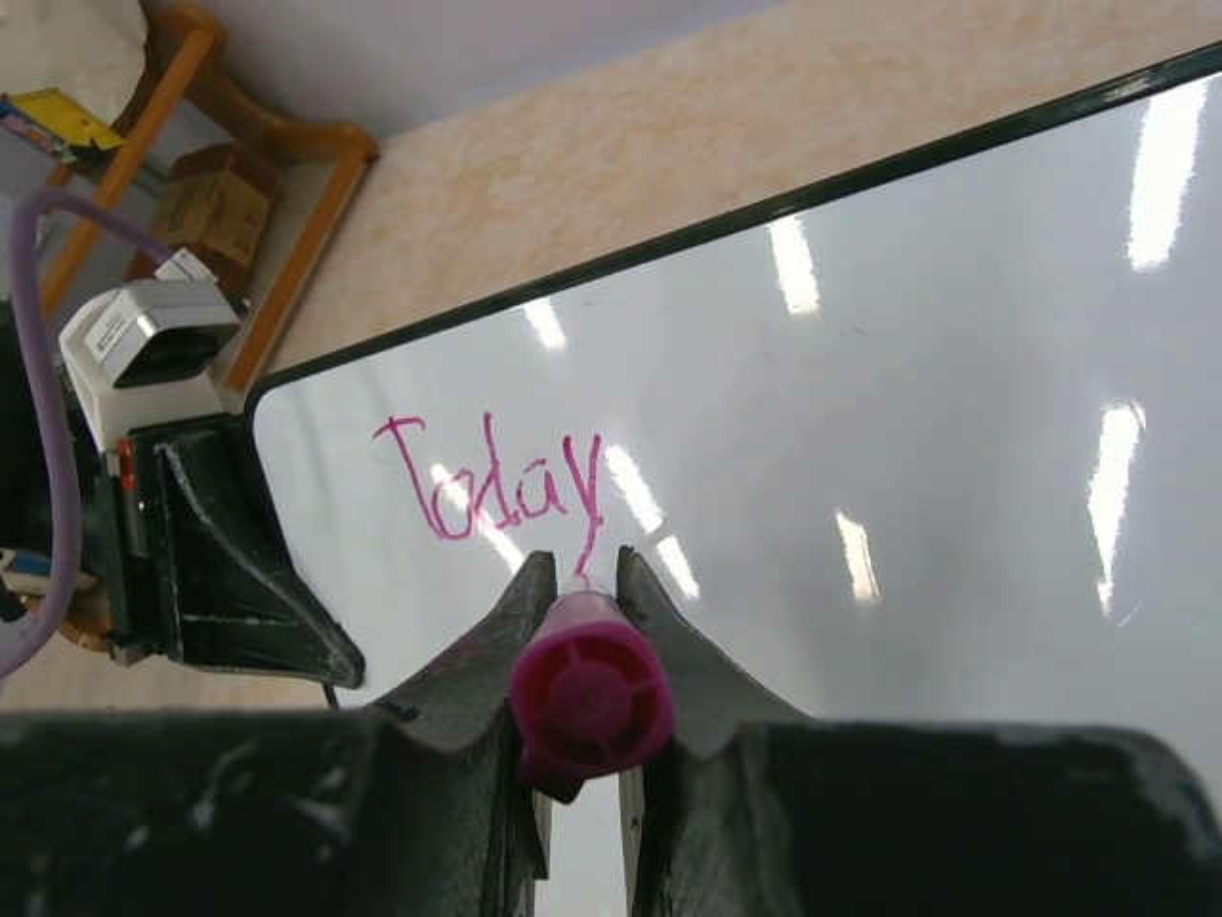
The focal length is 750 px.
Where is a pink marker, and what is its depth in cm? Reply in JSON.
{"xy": [589, 698], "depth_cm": 6.8}
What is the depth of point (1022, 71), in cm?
39.3
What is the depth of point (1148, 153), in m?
0.15
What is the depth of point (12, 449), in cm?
29.4
